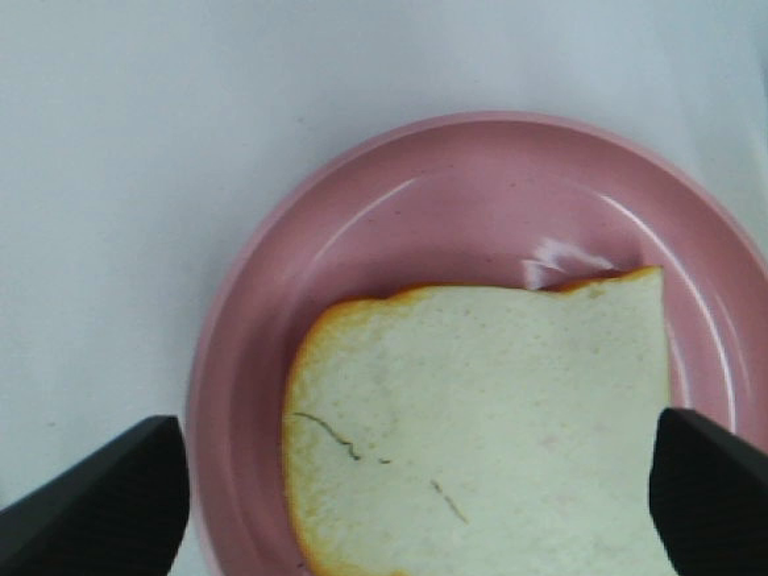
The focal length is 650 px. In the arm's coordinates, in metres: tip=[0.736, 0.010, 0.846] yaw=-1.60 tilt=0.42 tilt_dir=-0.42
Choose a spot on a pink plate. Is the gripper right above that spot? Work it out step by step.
Pink plate: at (502, 198)
Spot straight below the gripper: (367, 392)
Gap right in the picture: about 0.049 m
Gap up in the picture: about 0.066 m
Picture right, in the arm's axes = (cos(yaw), sin(yaw)) = (cos(-1.60), sin(-1.60)) = (-0.029, -1.000)
Picture up, in the arm's axes = (-sin(yaw), cos(yaw)) = (1.000, -0.029)
Move = gap right * picture right + gap up * picture up = 0.049 * (-0.029, -1.000) + 0.066 * (1.000, -0.029) = (0.065, -0.051) m
New position = tip + move = (0.736, 0.010) + (0.065, -0.051) = (0.801, -0.041) m
Distance to move = sqrt(0.065^2 + (-0.051)^2) = 0.083 m
Lined up (within 0.02 m)? 0.083 >= 0.02, so no
